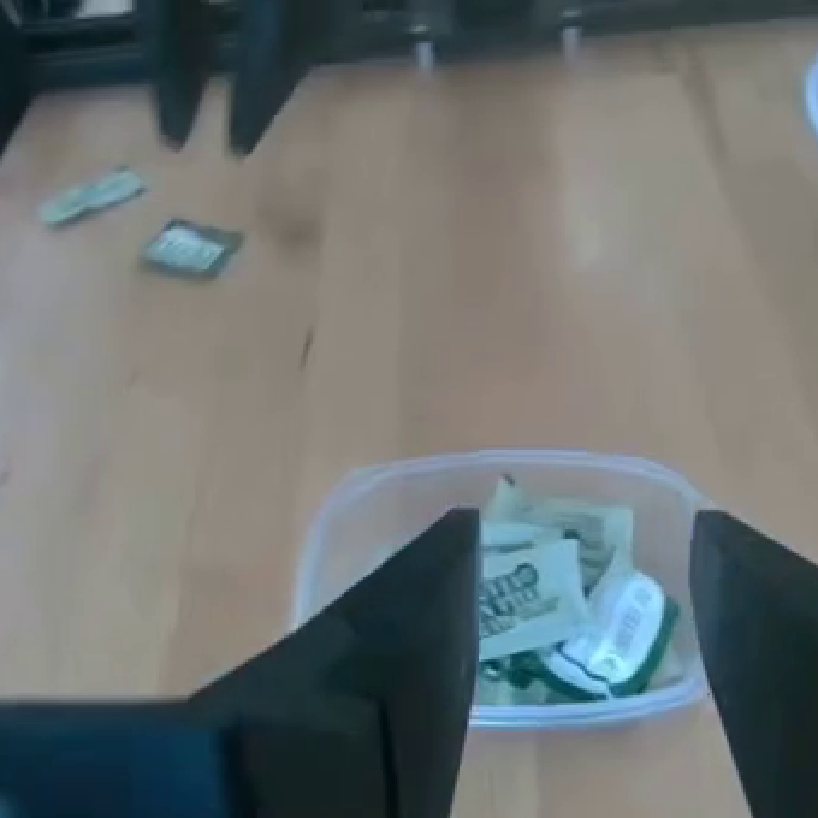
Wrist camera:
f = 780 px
Question: Is the green-and-white packet located at <535, 614> inside 13 centimeters of the manipulator's finger tips? Reply YES or NO.
Answer: NO

